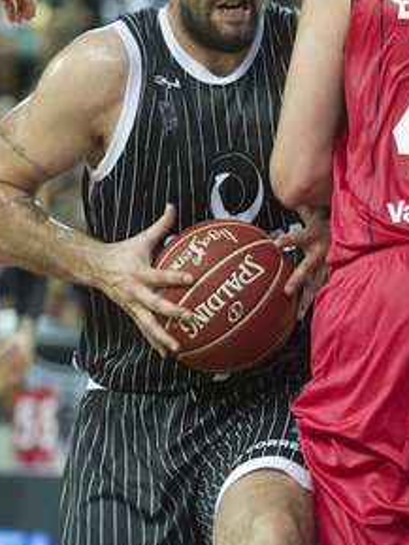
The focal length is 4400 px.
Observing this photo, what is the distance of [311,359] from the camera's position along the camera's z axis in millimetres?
8578

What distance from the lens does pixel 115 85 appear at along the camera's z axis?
9062 millimetres

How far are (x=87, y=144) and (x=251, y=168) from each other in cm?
35

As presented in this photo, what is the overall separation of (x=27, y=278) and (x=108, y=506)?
25.6 ft

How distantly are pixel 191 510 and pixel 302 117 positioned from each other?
1.08 metres

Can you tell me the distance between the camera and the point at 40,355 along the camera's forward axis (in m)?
23.6

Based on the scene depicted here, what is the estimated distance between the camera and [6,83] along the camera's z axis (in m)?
33.0

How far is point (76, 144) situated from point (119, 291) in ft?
1.66

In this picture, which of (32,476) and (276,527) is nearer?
(276,527)

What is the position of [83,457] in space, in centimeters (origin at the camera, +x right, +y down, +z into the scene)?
(-26, 39, 937)

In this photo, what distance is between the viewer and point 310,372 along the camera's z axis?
30.0 feet

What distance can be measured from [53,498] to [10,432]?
4.57 ft

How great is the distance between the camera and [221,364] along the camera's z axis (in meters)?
8.69

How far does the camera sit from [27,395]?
77.4 feet

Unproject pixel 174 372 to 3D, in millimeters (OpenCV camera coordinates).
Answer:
(-63, 208, 9154)

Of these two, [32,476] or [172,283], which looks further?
[32,476]

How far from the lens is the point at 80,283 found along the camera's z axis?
29.6ft

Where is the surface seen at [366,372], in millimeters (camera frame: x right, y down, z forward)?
(297, 183, 8062)

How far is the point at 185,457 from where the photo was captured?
29.5 ft

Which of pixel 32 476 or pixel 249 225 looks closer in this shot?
pixel 249 225

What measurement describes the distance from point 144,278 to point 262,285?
0.23 m
